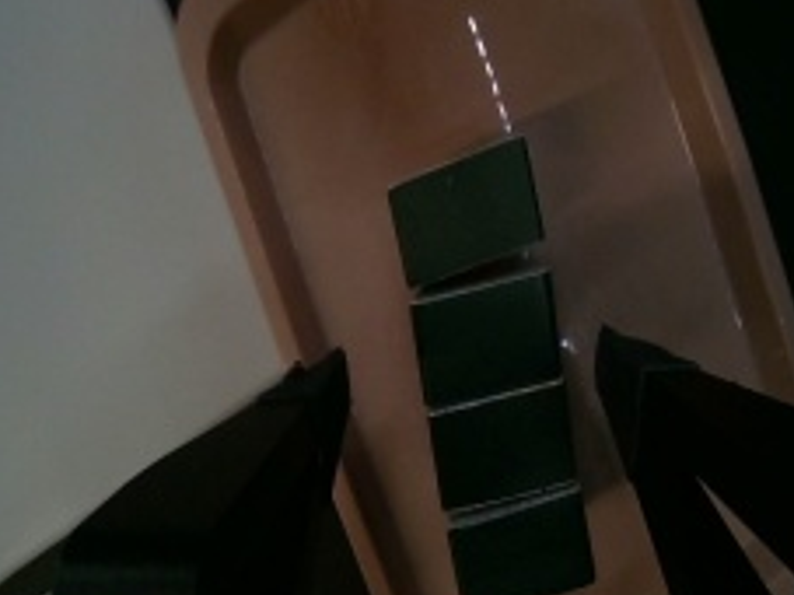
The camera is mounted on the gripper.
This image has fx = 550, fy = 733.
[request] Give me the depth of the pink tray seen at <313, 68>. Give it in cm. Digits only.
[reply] 17.7
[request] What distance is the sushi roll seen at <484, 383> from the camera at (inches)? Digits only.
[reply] 5.8
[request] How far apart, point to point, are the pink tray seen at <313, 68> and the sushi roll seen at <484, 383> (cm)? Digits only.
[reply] 9.5
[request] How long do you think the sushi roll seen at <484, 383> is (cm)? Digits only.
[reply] 3.7
